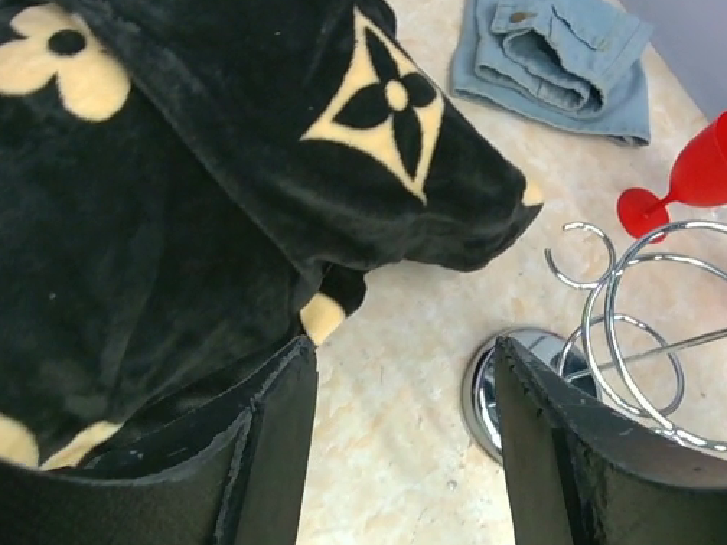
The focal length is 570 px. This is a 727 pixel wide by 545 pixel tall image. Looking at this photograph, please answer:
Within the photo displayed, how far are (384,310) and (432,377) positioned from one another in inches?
3.16

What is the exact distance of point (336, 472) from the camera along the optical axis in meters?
0.501

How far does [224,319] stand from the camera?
1.262 feet

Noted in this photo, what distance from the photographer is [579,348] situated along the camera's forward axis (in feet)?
1.931

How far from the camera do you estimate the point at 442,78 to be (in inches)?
26.69

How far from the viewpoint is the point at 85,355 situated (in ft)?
1.113

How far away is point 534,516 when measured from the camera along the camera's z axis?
3.92 inches

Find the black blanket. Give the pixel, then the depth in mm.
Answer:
(150, 178), 345 mm

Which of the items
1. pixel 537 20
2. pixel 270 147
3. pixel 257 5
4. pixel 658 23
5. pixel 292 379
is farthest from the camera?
pixel 658 23

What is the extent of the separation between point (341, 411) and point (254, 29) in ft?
1.068

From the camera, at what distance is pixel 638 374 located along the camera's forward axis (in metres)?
0.595

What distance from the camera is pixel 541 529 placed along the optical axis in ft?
0.311

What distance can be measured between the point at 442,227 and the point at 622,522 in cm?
40.9

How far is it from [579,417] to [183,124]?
0.316m

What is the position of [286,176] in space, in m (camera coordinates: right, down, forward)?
(-0.050, -0.063, 0.374)

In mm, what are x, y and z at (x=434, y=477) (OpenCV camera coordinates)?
(67, 191, 516)

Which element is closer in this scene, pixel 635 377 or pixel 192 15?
pixel 192 15

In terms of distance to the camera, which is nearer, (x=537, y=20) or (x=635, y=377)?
(x=635, y=377)
